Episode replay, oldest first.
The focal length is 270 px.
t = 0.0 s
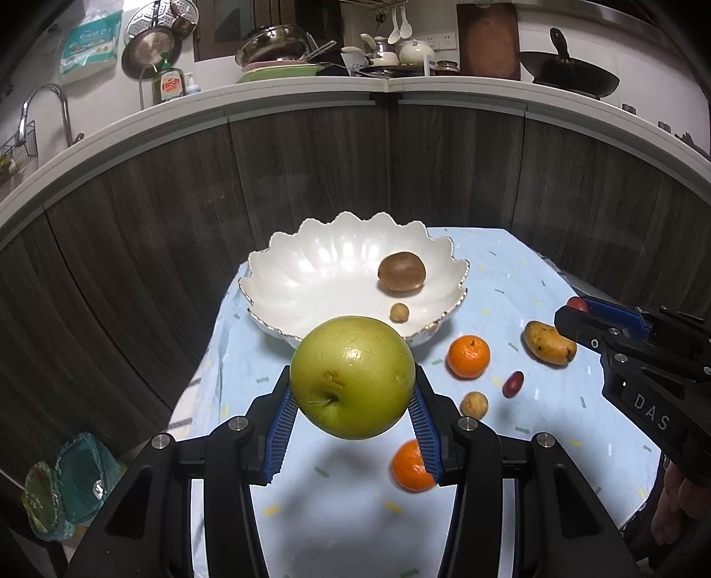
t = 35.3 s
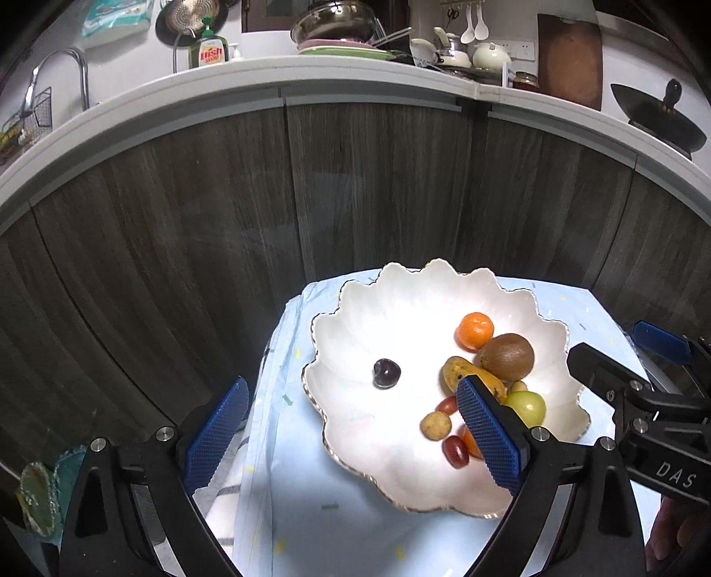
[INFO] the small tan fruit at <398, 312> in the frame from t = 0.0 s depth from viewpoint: 31.9 cm
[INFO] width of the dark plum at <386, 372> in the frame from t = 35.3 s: 2.7 cm
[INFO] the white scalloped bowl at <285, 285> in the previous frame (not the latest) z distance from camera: 38.0 cm
